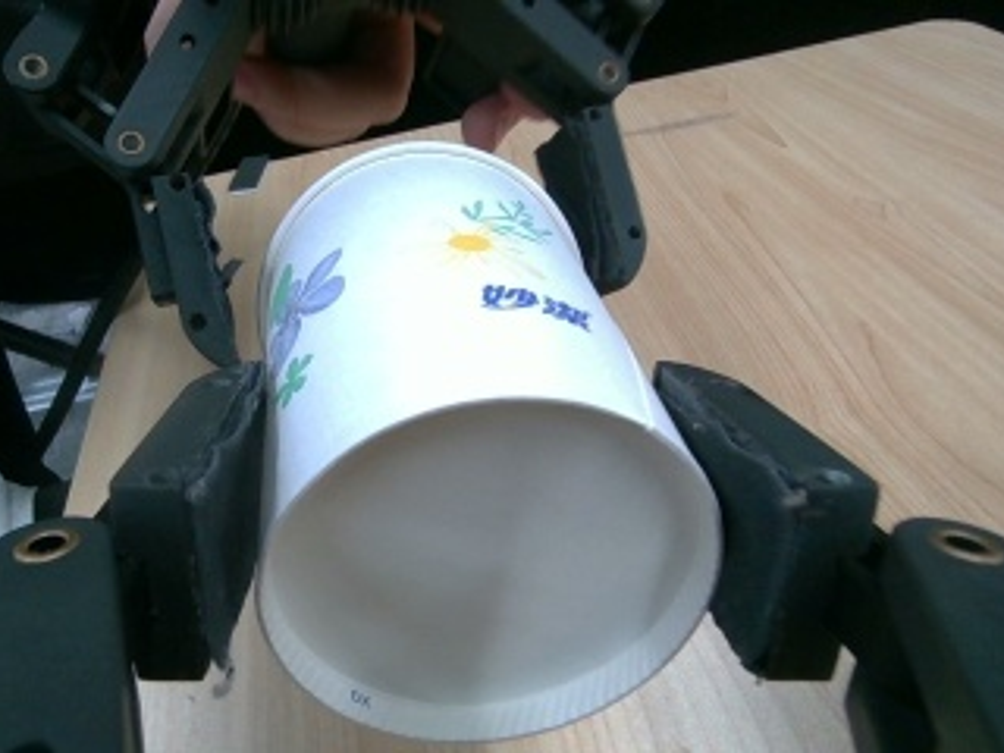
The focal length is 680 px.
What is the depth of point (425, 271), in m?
0.084
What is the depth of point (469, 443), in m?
0.070
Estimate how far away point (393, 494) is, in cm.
7.2
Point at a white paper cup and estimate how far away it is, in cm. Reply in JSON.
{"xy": [491, 556], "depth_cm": 7.6}
